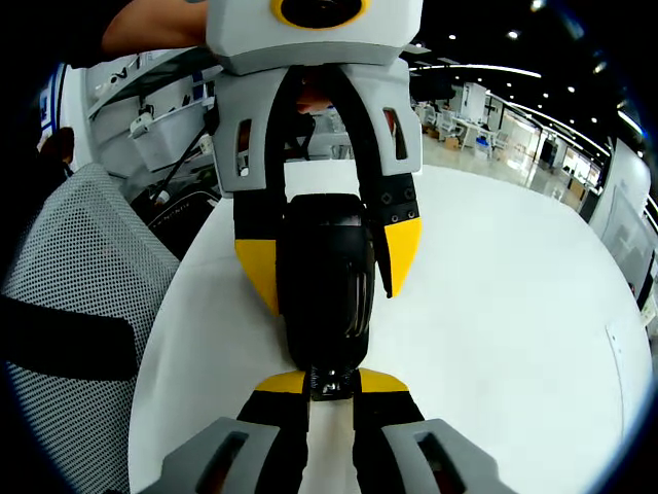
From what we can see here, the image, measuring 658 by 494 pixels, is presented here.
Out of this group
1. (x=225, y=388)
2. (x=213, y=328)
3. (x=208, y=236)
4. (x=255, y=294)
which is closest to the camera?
(x=225, y=388)

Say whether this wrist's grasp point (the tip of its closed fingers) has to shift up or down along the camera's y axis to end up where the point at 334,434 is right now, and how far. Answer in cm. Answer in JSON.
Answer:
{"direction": "down", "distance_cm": 4.0}

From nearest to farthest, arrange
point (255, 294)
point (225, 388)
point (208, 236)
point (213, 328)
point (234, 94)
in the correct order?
point (234, 94)
point (225, 388)
point (213, 328)
point (255, 294)
point (208, 236)

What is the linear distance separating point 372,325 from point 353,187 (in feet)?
0.846

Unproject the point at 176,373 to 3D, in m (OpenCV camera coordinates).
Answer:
(-0.116, 0.084, 0.116)

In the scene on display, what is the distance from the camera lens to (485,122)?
11.325 ft

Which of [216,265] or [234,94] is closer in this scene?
[234,94]

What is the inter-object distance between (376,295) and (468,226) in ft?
0.607

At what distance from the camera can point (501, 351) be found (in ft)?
0.406

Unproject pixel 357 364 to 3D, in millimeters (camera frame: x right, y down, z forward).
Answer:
(15, 61, 117)

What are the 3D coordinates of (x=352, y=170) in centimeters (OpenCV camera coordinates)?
(4.0, -18.0, 40.4)

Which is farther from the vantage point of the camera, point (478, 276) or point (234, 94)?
point (478, 276)

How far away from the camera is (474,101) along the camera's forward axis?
3.236 m

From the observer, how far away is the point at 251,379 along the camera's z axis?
0.121 meters

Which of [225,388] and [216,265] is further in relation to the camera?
[216,265]

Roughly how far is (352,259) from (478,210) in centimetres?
31.3

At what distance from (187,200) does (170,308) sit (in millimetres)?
622

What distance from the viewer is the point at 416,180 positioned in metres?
0.357

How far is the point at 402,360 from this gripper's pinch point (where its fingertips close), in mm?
45

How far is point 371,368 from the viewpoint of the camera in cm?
13.0

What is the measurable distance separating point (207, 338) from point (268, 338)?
5.0 cm

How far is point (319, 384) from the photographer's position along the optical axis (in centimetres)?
11.0

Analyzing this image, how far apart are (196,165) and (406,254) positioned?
112.9 cm

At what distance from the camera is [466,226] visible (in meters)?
0.253

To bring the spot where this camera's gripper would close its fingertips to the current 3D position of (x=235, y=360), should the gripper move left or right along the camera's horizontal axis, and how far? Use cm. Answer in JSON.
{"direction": "left", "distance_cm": 7.1}

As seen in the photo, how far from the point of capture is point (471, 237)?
23.6 cm

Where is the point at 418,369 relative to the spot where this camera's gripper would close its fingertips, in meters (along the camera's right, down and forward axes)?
(0.054, 0.011, 0.000)
